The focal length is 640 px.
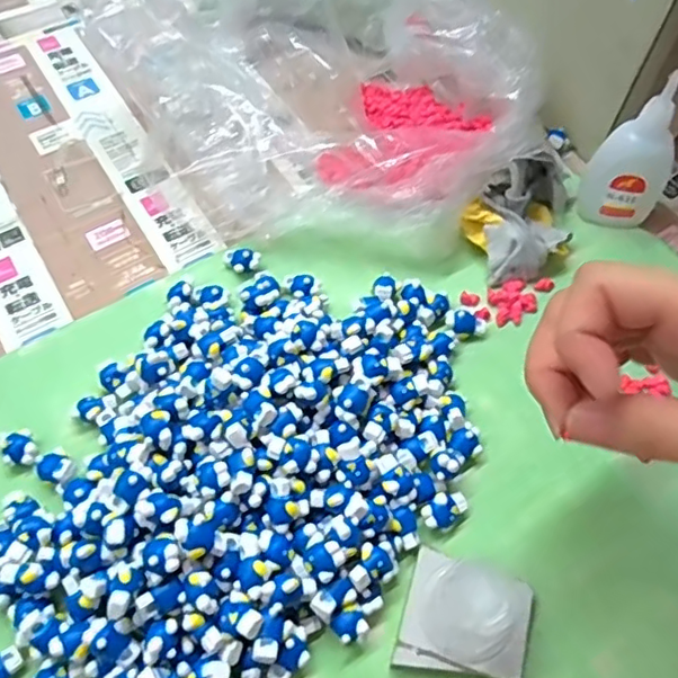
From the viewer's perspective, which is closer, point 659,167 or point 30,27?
point 659,167

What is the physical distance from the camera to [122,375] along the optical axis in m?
0.321

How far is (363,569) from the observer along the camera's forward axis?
10.51 inches

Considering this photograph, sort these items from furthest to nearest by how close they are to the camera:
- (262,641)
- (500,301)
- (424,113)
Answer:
(424,113), (500,301), (262,641)

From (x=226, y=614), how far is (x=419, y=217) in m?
0.219

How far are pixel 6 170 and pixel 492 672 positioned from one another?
1.292 ft

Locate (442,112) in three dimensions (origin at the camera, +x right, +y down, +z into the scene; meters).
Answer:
(0.070, -0.154, 0.423)

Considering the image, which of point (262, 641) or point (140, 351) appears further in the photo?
point (140, 351)

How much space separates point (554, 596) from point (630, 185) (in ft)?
0.756

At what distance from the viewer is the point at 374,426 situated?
0.296 meters

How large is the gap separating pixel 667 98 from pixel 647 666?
0.274 meters

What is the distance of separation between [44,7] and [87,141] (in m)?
0.162

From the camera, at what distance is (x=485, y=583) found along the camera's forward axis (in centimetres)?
24.3

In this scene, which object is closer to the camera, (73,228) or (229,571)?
(229,571)

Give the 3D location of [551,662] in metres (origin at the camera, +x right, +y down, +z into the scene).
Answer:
(0.087, 0.132, 0.267)

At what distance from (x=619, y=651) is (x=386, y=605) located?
97 mm

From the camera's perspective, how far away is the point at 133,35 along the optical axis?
36.0 centimetres

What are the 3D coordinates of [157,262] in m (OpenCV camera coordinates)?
(-0.106, -0.045, 0.371)

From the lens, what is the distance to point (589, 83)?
1.268 feet

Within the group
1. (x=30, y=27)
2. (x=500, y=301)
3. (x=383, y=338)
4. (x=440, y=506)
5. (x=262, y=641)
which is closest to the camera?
(x=262, y=641)

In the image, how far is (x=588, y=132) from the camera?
1.326ft

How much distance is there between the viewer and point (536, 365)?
229mm

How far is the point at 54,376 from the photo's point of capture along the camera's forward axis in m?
0.331
